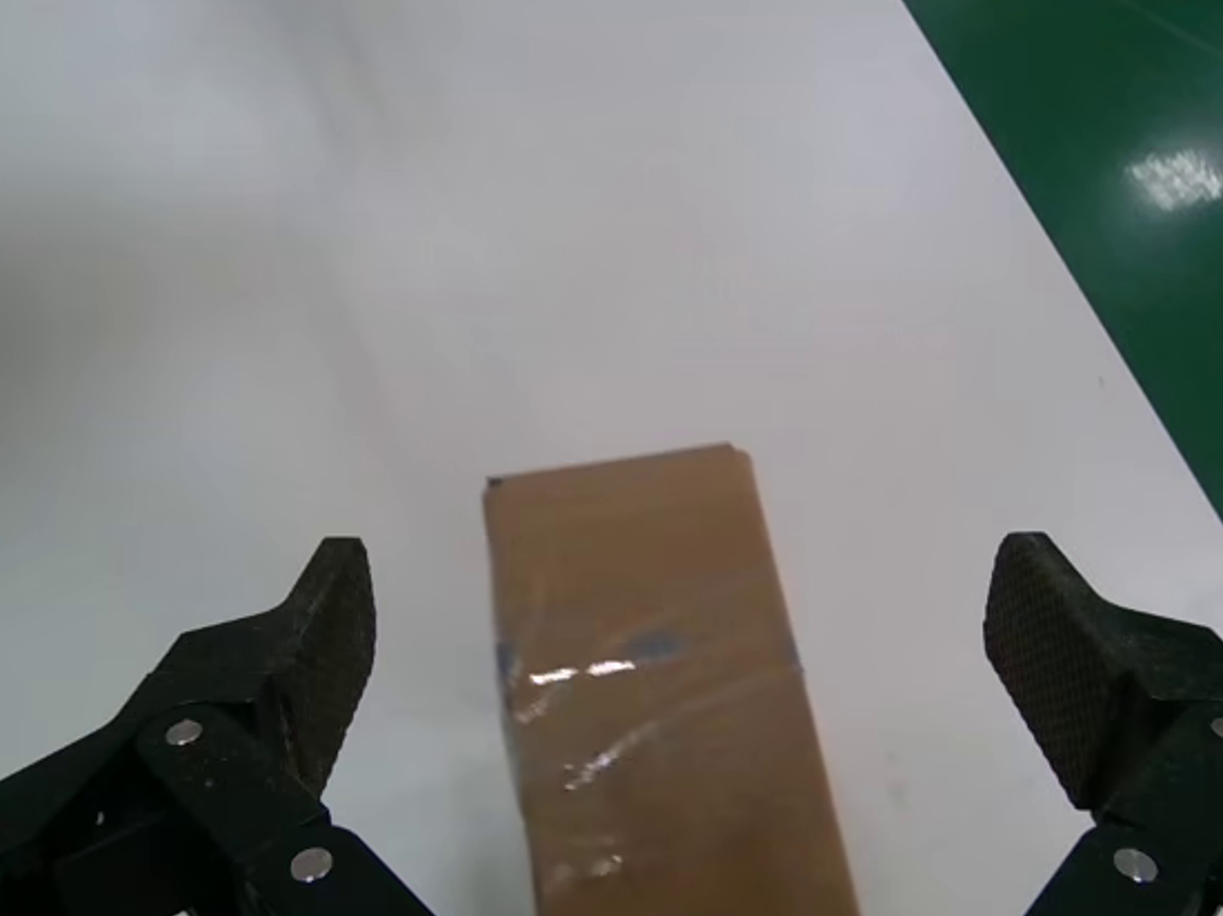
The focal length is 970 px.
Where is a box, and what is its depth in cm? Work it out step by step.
Location: (663, 688)
Edge pixels: (510, 749), (807, 703)
Size in the image = sqrt((807 - 510)**2 + (749 - 703)**2) = 301 px
Real size ~ 5.1 cm
Depth = focal length * real size / size in the image = 970 * 5.1 / 301 = 16.4 cm
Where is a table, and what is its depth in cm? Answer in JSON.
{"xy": [234, 263], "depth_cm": 50.3}
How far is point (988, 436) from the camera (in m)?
0.47
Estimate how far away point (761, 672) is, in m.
0.17
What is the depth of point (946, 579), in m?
0.44
